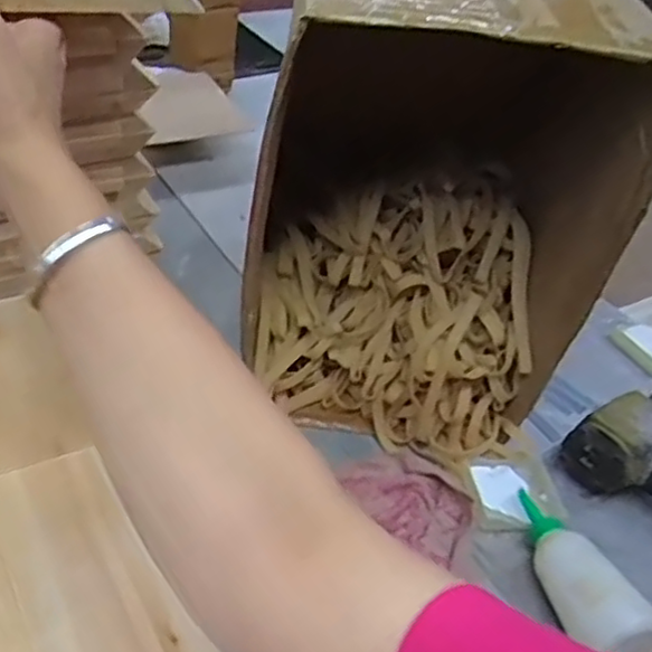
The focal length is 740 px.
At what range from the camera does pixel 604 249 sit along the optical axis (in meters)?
0.595

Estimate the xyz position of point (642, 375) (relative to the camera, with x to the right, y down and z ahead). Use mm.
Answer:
(334, 52, 817)

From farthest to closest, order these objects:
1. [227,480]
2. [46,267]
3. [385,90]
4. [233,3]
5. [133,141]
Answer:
[233,3] → [385,90] → [133,141] → [46,267] → [227,480]

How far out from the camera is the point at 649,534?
67.8 cm

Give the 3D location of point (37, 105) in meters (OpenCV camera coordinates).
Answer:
(-0.145, -0.111, 0.356)

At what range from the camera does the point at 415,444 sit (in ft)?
2.302

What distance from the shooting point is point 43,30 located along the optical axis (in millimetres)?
370

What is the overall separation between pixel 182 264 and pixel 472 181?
0.349 meters

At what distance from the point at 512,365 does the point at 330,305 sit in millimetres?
182

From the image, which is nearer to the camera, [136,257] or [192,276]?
[136,257]

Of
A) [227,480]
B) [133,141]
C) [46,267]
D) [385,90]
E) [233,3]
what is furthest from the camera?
[233,3]

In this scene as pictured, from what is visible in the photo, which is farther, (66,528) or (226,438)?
(66,528)

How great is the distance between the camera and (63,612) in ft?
1.687

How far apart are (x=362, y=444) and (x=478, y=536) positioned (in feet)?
0.428

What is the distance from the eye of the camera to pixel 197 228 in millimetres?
917

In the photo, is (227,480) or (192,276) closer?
(227,480)

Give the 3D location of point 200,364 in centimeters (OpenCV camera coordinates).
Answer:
(-5.8, 1.7, 33.4)

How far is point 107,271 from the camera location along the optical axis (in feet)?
1.133

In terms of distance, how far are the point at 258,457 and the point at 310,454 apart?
0.98 inches

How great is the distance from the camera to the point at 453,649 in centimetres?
23.6

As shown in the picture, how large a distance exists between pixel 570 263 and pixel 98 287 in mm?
437

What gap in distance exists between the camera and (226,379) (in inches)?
13.20

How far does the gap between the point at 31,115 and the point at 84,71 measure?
173mm
